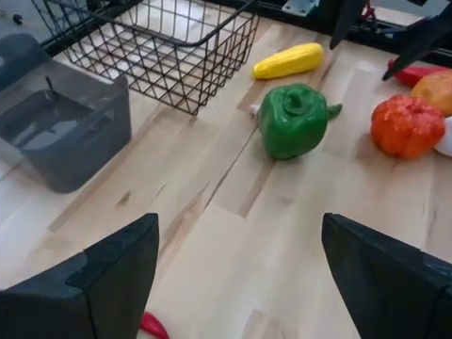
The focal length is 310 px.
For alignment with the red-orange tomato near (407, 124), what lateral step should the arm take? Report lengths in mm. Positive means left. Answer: -215
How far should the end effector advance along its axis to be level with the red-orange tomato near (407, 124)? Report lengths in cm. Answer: 25.7
